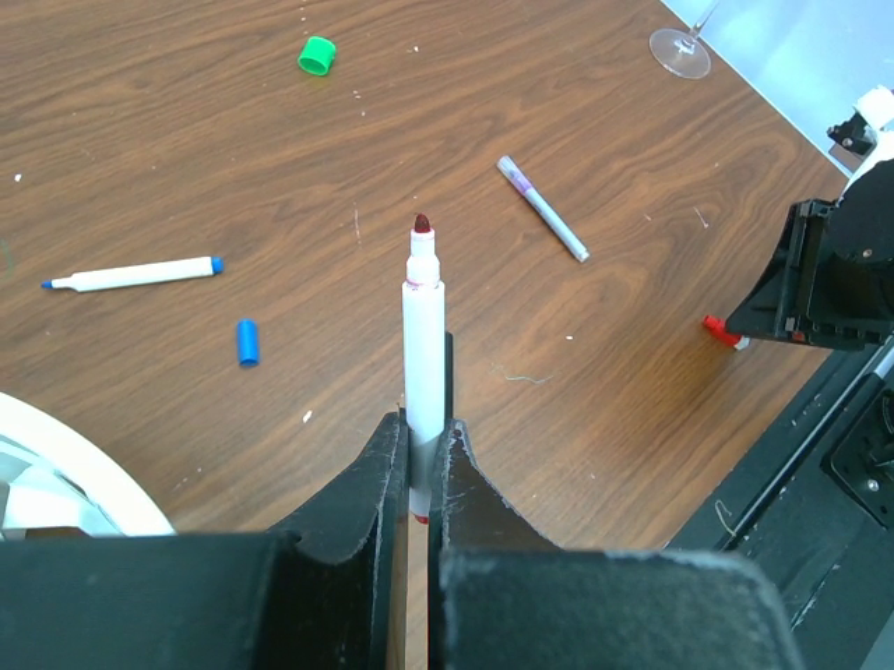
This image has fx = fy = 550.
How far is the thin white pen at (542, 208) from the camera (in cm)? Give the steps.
Actual size ≈ 12.1 cm
Opposite edges: (500, 158), (586, 259)
Size in the image = √((586 − 500)² + (259 − 158)²) = 133 px
Distance from the camera = focal length × actual size ÷ size in the image = 550 × 12.1 ÷ 133 = 50.0 cm
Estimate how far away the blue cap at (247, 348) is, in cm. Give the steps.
Actual size ≈ 3.2 cm
Opposite edges: (247, 320), (247, 366)
Size in the image = 366 − 320 = 46 px
Distance from the camera = focal length × actual size ÷ size in the image = 550 × 3.2 ÷ 46 = 38.3 cm
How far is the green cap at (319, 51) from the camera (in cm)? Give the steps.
Actual size ≈ 3.4 cm
Opposite edges: (309, 73), (325, 39)
Size in the image = √((325 − 309)² + (73 − 39)²) = 38 px
Distance from the camera = focal length × actual size ÷ size in the image = 550 × 3.4 ÷ 38 = 49.2 cm
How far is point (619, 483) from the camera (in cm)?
40.3
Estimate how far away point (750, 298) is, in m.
0.434
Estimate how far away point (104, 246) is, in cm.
38.2
